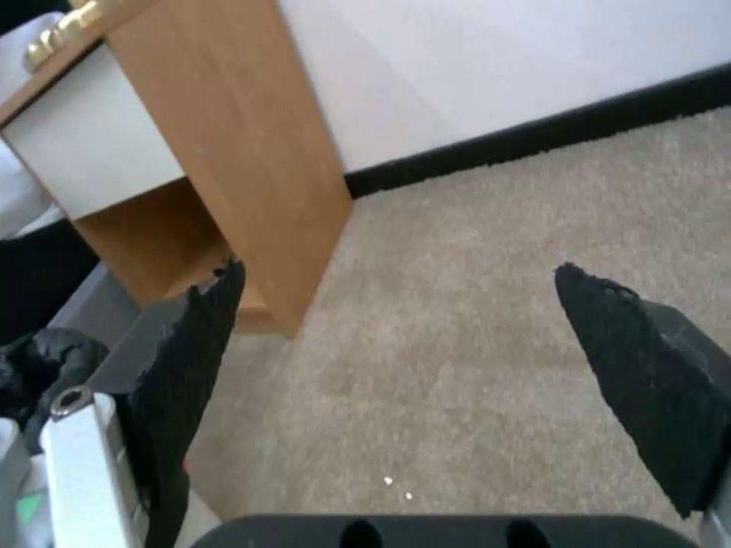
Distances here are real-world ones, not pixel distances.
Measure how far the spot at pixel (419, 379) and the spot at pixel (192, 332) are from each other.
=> Somewhere around 44 cm.
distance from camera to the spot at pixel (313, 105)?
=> 77 cm from the camera.
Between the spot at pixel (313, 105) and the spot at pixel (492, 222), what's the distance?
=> 40 cm or so.
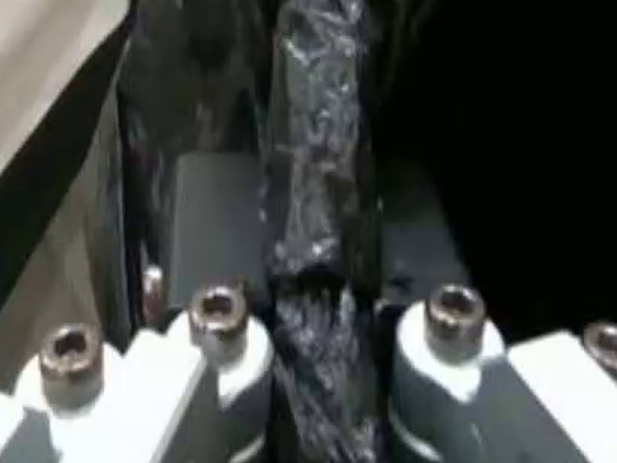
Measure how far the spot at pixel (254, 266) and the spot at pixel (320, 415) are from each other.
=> Somewhere around 2 cm.
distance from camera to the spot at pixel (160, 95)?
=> 13 cm from the camera.
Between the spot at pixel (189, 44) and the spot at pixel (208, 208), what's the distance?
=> 3 cm or so.
